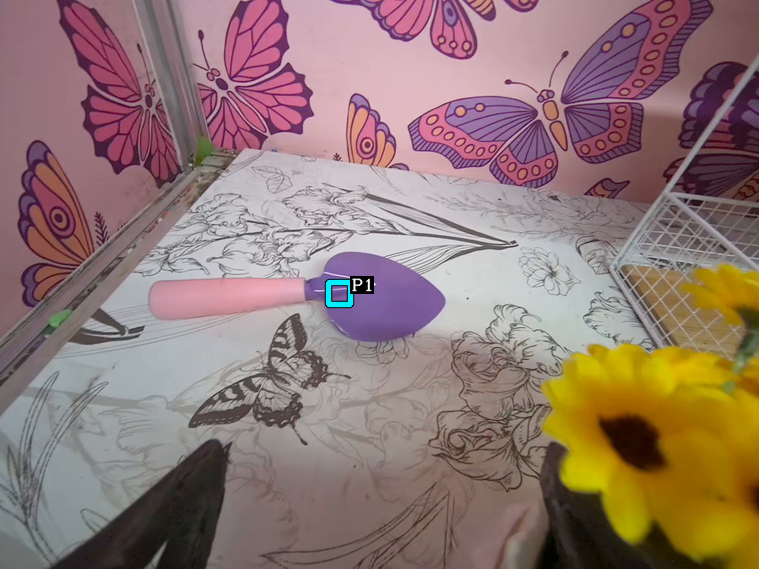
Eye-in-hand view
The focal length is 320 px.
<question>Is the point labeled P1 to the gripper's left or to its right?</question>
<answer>left</answer>
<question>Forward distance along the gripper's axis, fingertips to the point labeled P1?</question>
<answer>13.5 centimeters</answer>
